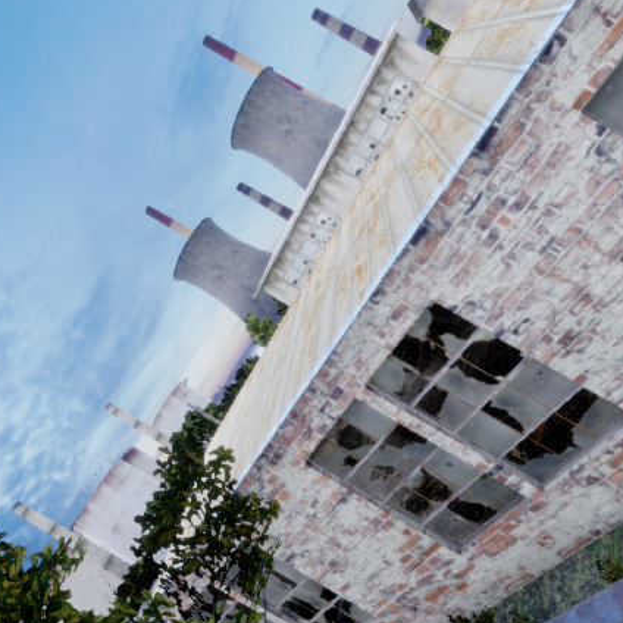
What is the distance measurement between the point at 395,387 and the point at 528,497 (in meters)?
12.9

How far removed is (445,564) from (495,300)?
5100 mm

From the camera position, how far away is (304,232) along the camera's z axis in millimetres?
29741

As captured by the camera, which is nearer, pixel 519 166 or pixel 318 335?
pixel 519 166

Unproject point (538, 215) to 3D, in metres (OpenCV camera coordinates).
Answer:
(2.61, -1.11, 5.84)

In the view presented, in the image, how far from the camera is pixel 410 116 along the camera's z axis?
1015 cm

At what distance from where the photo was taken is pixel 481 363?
14.4m

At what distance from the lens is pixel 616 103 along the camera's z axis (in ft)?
48.4

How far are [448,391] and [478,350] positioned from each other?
1564mm

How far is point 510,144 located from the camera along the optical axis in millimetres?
5577

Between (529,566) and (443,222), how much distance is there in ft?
19.9

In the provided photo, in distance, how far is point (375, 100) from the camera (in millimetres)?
26005

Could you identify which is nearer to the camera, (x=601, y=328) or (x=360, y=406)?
(x=601, y=328)

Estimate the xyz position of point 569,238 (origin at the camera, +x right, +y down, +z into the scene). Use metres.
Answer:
(2.98, -0.84, 5.89)

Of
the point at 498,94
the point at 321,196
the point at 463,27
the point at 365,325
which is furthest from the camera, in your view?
the point at 321,196

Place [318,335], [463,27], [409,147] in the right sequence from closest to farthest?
[318,335] < [409,147] < [463,27]

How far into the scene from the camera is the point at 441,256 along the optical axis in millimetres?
6236

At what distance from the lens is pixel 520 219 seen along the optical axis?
19.3 ft

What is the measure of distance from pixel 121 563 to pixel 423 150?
250 ft

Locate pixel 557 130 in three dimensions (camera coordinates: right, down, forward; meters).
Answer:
(2.62, -1.95, 5.45)

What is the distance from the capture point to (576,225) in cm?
582

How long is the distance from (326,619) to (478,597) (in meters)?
6.46

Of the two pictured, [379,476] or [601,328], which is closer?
[601,328]
